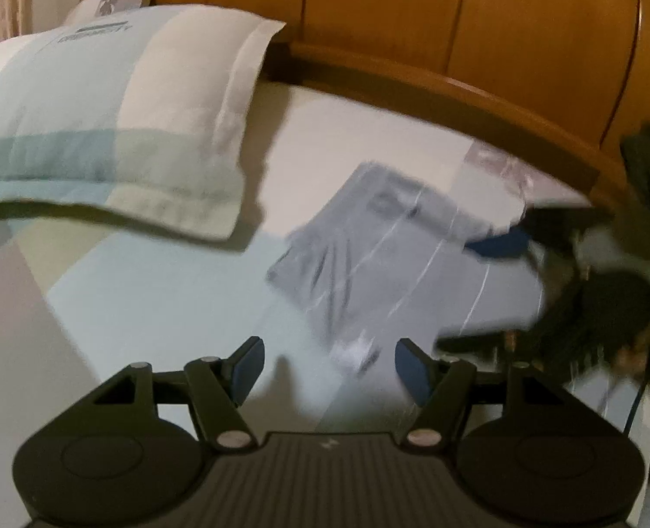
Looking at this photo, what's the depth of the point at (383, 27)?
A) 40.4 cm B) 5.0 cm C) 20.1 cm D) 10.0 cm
A)
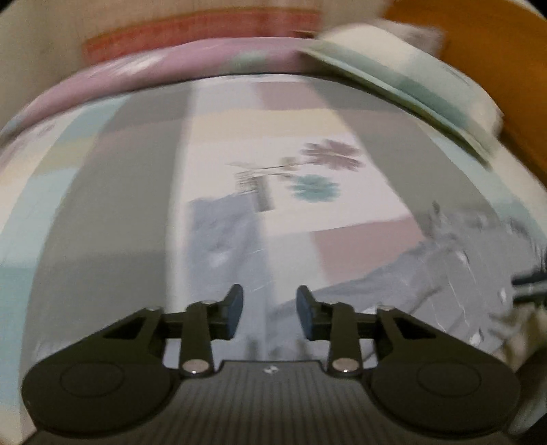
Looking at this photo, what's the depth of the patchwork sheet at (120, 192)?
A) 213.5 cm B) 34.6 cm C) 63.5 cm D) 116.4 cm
B)
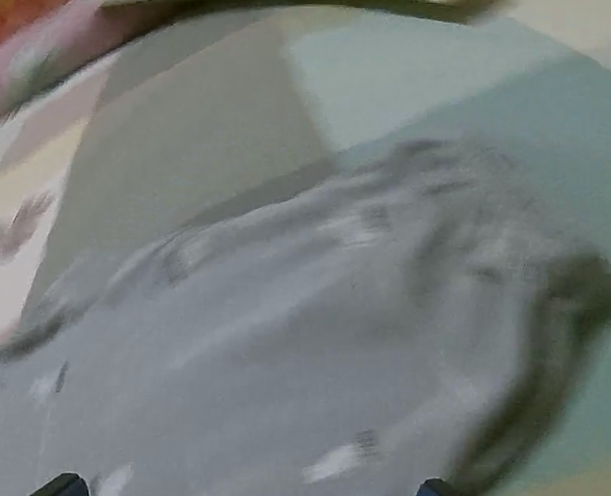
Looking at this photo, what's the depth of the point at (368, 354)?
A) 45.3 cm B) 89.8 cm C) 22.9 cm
C)
